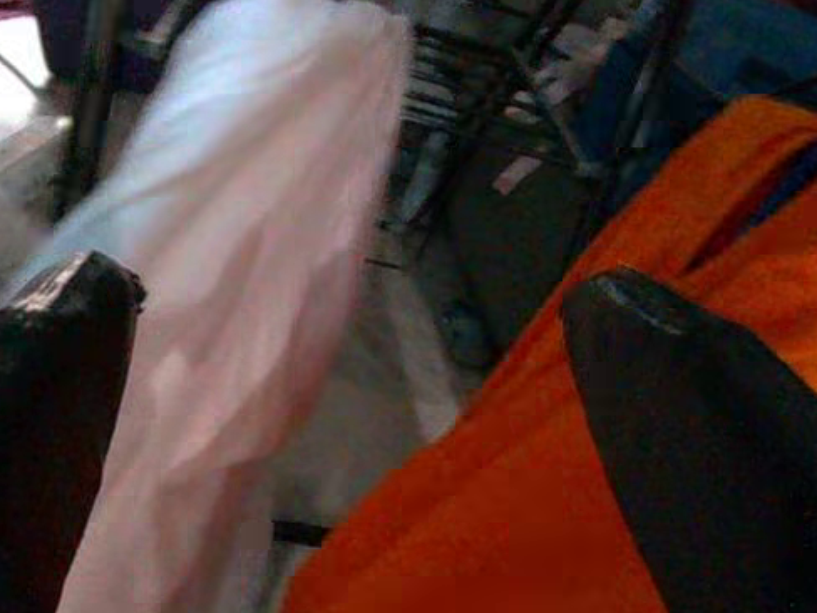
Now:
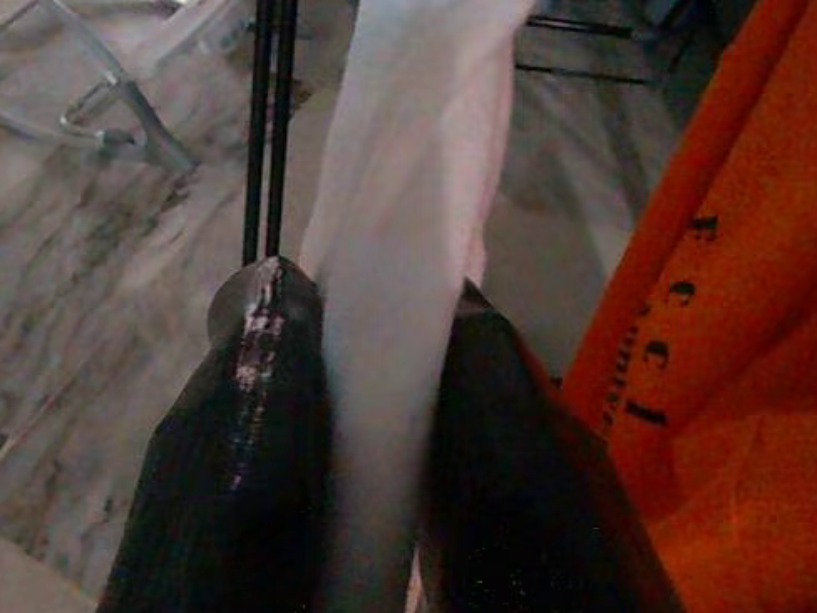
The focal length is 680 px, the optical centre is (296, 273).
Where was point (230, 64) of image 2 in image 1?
[27, 211]
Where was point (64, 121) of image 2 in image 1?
out of view
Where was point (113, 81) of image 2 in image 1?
out of view
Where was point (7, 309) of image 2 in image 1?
out of view
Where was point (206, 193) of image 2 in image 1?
out of view
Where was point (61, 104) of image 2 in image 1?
out of view
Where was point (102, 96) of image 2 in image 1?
out of view
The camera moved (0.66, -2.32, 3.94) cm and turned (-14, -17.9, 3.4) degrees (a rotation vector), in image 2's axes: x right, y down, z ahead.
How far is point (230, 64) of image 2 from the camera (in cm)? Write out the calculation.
In image 1: (27, 211)
Lens distortion: small
Corrected for the turn = (27, 211) rotated by (14, 17.9, -3.4) degrees = (238, 56)
Parallax in x = 238 - 230 = 8 px, too small to triangulate
Depth ≈ 114.9 cm
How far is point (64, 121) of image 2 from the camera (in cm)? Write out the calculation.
In image 1: out of view, so can't triangulate
Depth ≈ 106.9 cm
